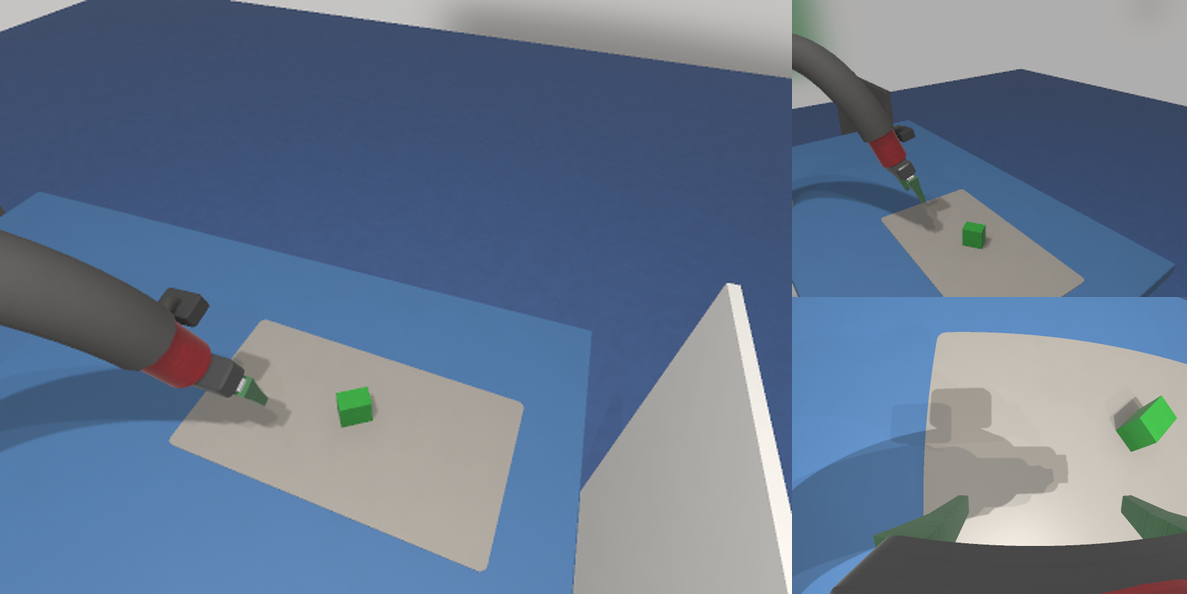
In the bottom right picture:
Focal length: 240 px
sensor-to-point (815, 503) distance (cm): 22.6
sensor-to-point (1159, 450) distance (cm): 25.0
point (1180, 355) vs the block at pixel (1147, 424) nearer: block at pixel (1147, 424)
the block at pixel (1147, 424) → point (1018, 336) length (cm): 18.6
point (970, 438) distance from viewpoint (cm): 24.6
dist point (1180, 355) to point (870, 381) (cm): 47.5
sensor-to-point (1018, 336) distance (cm): 27.7
